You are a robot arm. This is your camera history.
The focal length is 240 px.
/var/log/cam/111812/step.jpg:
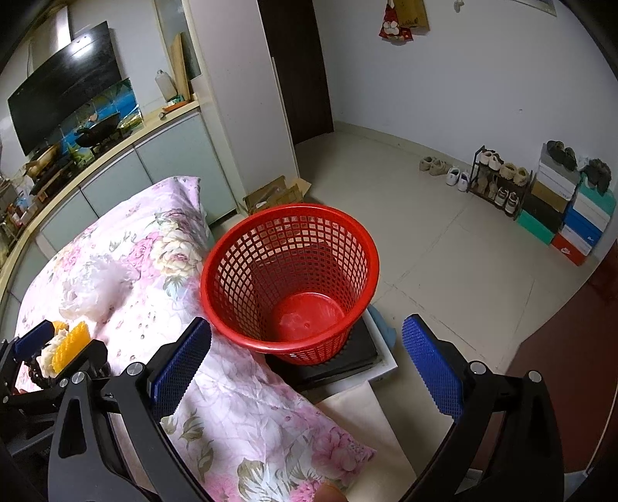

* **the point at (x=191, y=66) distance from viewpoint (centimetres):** 76
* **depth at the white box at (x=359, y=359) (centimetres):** 34
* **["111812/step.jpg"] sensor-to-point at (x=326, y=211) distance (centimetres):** 31
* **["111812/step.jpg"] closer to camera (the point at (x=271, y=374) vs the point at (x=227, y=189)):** point at (x=271, y=374)
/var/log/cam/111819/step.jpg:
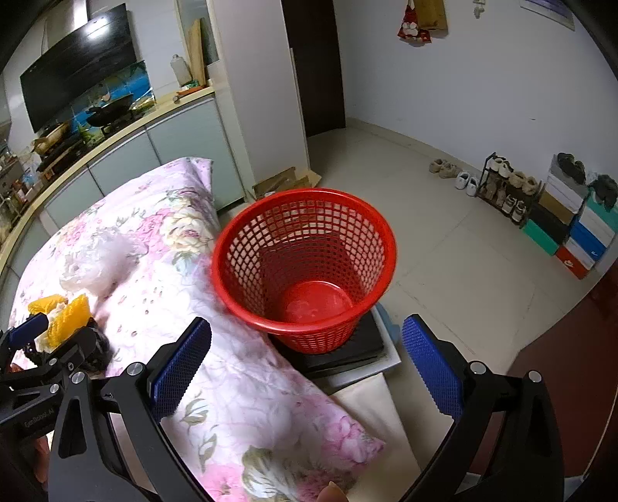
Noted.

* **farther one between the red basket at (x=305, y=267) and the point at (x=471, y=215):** point at (x=471, y=215)
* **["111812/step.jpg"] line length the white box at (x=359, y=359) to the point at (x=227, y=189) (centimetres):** 126
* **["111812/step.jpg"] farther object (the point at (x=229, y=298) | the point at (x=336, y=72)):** point at (x=336, y=72)
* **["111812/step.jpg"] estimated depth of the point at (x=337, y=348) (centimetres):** 32
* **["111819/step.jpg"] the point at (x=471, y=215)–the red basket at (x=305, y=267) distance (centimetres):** 126
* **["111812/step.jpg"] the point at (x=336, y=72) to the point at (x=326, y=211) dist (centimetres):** 217
